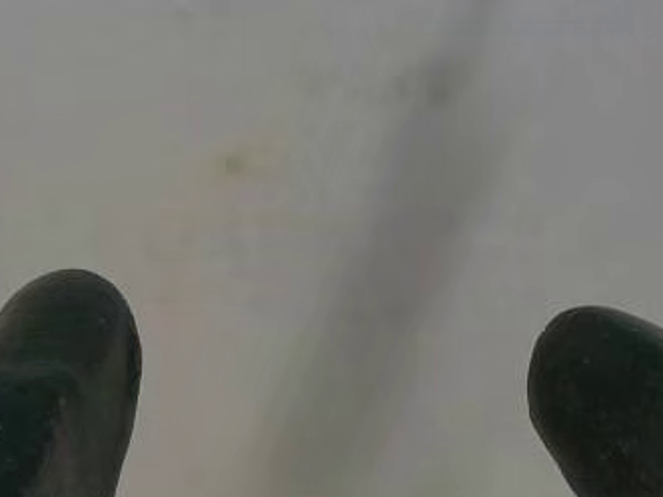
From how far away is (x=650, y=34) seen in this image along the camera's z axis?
0.280m

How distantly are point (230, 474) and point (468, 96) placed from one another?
24.0 cm

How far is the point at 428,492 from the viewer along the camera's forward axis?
0.432 meters

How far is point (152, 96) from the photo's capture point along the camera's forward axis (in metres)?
0.288

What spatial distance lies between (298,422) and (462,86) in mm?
189

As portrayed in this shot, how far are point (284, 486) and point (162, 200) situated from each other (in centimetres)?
19.0

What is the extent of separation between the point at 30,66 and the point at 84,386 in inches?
9.18

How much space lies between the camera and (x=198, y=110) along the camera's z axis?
29.2 cm

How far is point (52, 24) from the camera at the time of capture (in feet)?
0.888

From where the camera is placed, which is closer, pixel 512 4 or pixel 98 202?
pixel 512 4

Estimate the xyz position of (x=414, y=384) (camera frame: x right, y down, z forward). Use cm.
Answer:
(3.8, 6.5, 38.2)

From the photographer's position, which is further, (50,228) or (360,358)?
(360,358)

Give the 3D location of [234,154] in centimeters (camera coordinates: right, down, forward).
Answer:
(-3.8, -3.5, 30.4)

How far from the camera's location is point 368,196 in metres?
0.317

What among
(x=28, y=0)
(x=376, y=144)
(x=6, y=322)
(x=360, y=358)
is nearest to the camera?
(x=6, y=322)

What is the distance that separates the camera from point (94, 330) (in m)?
0.085

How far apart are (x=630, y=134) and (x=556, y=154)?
0.027m

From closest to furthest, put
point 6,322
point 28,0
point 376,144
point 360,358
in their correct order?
point 6,322
point 28,0
point 376,144
point 360,358

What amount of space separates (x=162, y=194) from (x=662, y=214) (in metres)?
0.196

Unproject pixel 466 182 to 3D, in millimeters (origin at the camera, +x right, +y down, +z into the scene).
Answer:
(50, -25, 314)

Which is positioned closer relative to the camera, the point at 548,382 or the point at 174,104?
the point at 548,382

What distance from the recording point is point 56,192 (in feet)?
1.021

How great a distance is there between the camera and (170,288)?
34.3 centimetres
